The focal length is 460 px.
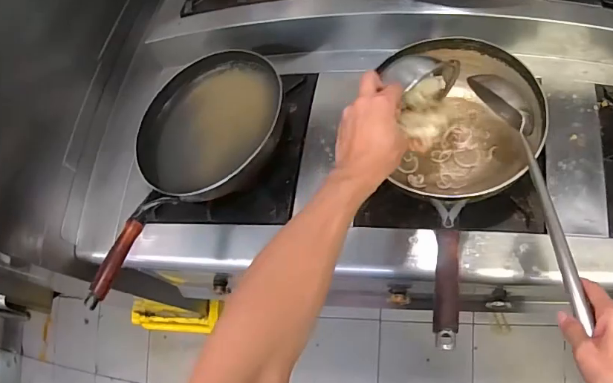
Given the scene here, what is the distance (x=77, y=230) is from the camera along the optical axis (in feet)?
2.891

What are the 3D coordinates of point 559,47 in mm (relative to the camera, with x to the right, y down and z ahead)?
(432, -280, 708)

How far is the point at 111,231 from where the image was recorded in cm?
86.6

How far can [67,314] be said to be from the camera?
1.662 meters

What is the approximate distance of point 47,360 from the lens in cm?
165.0

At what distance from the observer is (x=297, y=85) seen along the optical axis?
2.763 ft

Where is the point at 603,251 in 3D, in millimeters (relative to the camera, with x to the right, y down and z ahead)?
(449, 84, 586)

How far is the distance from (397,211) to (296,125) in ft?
0.791

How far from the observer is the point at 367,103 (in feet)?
1.609

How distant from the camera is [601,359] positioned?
33.5 cm

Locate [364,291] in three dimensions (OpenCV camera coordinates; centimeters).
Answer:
(17.2, 30.2, 135.9)

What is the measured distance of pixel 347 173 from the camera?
1.518 feet

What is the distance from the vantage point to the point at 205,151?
80.4cm
